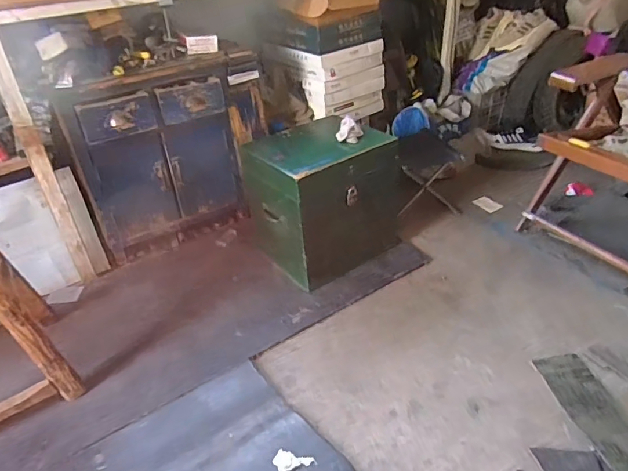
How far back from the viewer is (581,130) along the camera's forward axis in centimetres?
128.7

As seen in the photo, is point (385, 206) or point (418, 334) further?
point (385, 206)

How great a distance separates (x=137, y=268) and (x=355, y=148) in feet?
2.48

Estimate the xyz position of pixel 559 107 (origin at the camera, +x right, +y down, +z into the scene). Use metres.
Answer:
(0.902, -0.473, 1.708)

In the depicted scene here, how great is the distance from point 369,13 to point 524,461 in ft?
4.07

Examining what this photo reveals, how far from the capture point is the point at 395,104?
171.8 centimetres

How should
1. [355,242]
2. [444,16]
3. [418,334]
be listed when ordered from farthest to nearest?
[444,16] > [355,242] > [418,334]

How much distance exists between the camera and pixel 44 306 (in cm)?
119.3

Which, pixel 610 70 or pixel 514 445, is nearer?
pixel 514 445

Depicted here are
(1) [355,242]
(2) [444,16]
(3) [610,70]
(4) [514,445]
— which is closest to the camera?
(4) [514,445]

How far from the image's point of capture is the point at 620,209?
4.681ft

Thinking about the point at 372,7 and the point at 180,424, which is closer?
the point at 180,424

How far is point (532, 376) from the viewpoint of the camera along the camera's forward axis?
1.03 metres

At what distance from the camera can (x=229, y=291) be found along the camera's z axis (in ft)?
4.40

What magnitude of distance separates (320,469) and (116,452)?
0.40 m

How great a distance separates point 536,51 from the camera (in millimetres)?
1630

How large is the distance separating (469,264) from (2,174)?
1.26 meters

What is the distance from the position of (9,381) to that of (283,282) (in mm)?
716

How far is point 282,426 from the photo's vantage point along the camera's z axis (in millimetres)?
971

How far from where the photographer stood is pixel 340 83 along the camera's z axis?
1491 mm

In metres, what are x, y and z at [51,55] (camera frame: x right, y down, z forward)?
(-0.696, -0.476, 1.217)

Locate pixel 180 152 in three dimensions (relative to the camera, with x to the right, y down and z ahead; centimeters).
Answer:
(-39.8, -24.7, 137.8)

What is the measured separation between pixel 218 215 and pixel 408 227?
0.62m
